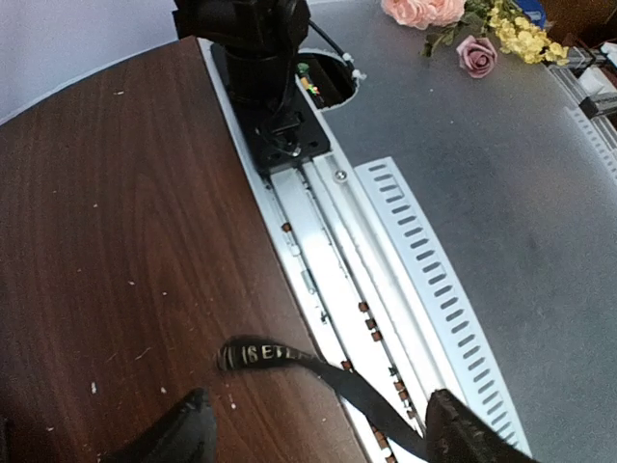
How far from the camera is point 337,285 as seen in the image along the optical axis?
0.245 m

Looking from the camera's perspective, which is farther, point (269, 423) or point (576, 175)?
point (576, 175)

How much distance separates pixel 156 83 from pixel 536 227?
43.7cm

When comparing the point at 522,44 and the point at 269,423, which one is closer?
the point at 269,423

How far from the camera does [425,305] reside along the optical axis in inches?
9.59

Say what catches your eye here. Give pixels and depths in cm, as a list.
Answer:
- black ribbon [318,371]: 22.2 cm
- metal rail [333,280]: 24.6 cm

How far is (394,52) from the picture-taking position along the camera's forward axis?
1.132 feet

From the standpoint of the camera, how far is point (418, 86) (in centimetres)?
32.7

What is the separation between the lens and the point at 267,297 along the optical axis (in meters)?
0.238

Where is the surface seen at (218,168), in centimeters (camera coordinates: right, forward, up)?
(-8.7, 27.3, 6.5)

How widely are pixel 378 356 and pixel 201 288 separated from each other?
144mm

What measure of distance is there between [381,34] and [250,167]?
0.860ft

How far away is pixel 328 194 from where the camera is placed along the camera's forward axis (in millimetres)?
270

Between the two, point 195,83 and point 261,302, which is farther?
point 195,83

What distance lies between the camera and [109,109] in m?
0.292

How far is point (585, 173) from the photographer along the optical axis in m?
0.313

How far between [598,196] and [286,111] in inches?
15.43

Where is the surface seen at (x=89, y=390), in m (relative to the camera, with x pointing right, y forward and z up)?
(-0.184, 0.199, -0.120)
